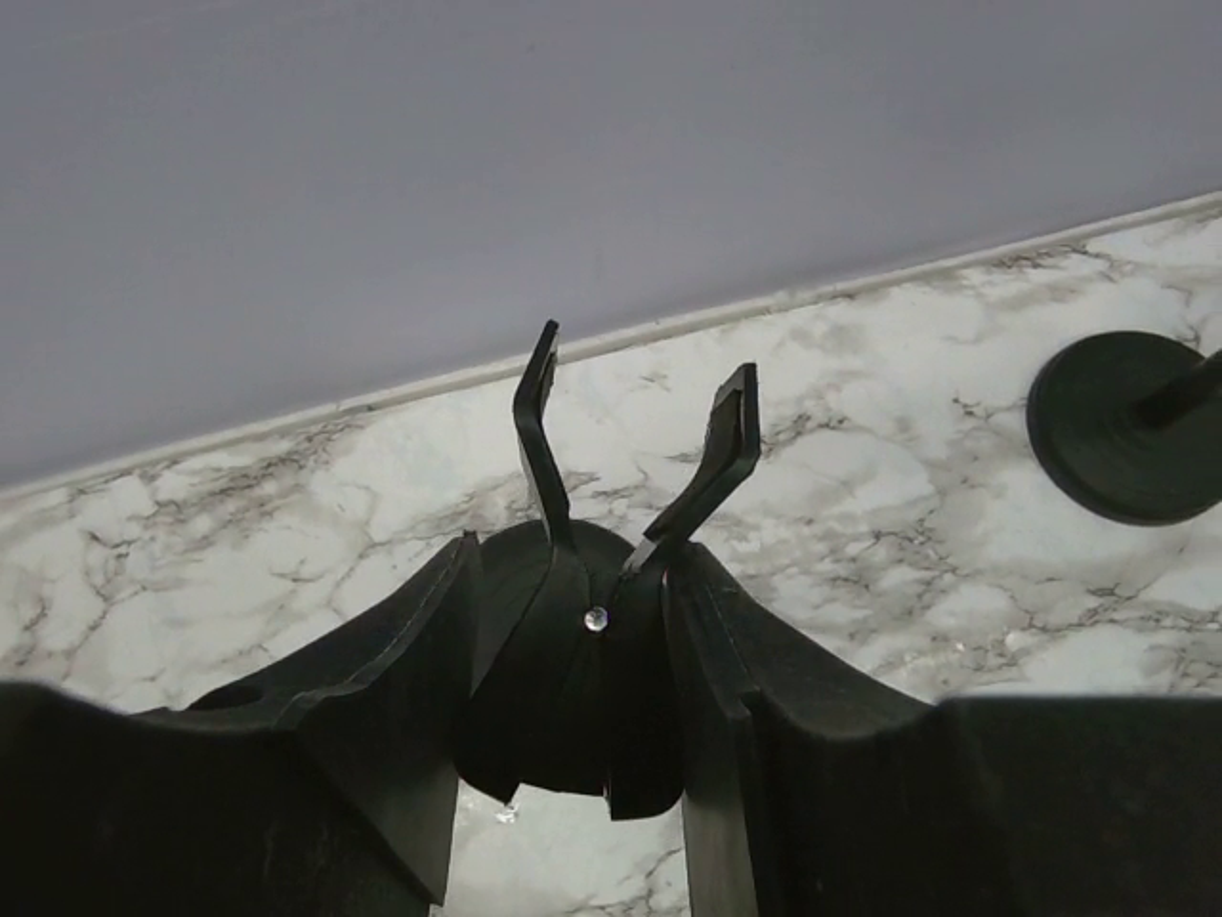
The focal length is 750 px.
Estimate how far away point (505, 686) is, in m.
0.122
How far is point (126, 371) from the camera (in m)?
0.370
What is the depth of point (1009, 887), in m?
0.030
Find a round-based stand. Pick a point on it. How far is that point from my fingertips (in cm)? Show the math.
Where the fingertips would meet: pixel (584, 562), depth ~ 14.9 cm
Round-based stand: pixel (1138, 469), depth ~ 38.5 cm
Forward = object depth - fingertip depth = 38.5 - 14.9 = 23.6 cm
Right of the fingertips ~ 27.8 cm
Down from the fingertips ~ -1.8 cm
Total distance = sqrt(forward**2 + right**2 + down**2) = sqrt(23.6**2 + 27.8**2 + (-1.8)**2) = 36.5 cm
